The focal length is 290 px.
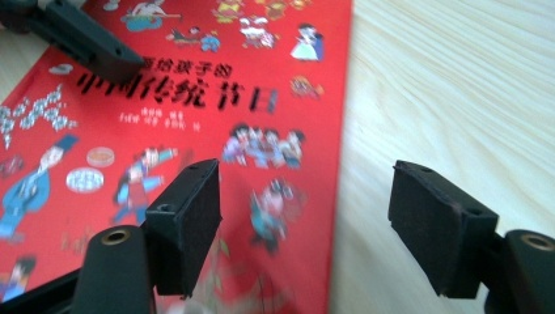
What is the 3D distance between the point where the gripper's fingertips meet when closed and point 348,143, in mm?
42

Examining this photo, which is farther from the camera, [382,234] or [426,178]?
[382,234]

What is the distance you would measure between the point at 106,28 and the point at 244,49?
0.09 metres

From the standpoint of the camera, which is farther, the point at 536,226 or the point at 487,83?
the point at 487,83

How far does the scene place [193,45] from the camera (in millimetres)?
162

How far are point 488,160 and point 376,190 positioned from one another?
5.8 cm

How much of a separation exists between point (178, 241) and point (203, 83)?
0.322 feet

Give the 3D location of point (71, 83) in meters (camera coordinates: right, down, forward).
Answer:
(-0.105, -0.038, 0.145)

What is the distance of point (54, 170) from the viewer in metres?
0.12

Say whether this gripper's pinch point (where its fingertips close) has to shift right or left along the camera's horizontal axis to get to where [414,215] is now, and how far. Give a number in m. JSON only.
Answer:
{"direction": "right", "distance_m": 0.031}

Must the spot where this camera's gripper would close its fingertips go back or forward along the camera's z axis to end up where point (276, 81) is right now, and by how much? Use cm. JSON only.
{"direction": "forward", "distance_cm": 2.8}

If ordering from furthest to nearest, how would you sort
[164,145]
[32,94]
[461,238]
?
[32,94] → [164,145] → [461,238]

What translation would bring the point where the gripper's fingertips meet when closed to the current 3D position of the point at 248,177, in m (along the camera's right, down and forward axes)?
(-0.019, 0.001, -0.008)

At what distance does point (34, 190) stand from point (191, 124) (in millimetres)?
73

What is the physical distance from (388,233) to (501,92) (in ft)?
0.35

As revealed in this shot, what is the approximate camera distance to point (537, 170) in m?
0.13

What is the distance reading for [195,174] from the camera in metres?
0.08

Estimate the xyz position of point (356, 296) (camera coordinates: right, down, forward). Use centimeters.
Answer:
(3.1, 5.4, 10.9)

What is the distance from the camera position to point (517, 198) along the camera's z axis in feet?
0.41

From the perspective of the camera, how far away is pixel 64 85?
14.4 cm

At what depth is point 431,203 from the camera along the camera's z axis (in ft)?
0.24

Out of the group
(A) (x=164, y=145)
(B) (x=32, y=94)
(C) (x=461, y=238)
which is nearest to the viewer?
(C) (x=461, y=238)

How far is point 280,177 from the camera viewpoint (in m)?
0.10

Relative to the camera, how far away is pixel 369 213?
0.12 metres

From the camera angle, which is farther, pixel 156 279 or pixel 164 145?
pixel 164 145

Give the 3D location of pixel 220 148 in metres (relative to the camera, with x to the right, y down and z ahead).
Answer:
(-0.023, -0.003, 0.114)

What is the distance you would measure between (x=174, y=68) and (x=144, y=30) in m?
0.04
